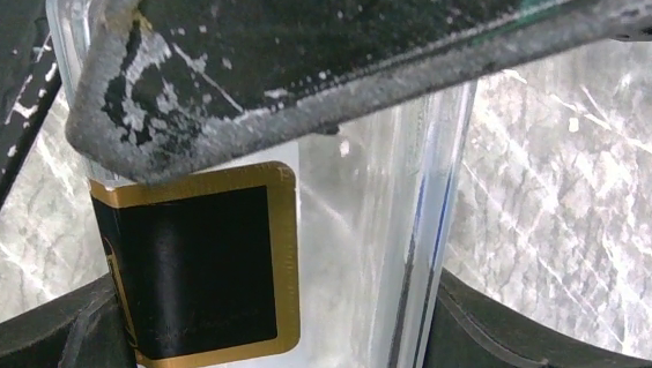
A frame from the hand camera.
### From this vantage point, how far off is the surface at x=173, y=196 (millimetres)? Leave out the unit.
82

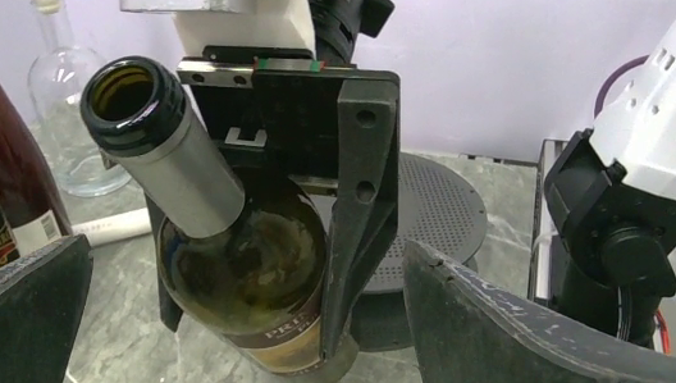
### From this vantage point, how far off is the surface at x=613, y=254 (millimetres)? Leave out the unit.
357

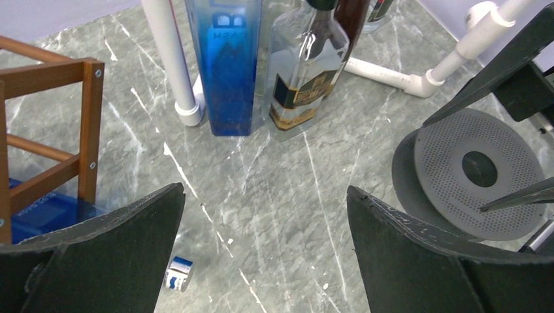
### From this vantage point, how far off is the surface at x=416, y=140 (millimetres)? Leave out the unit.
399

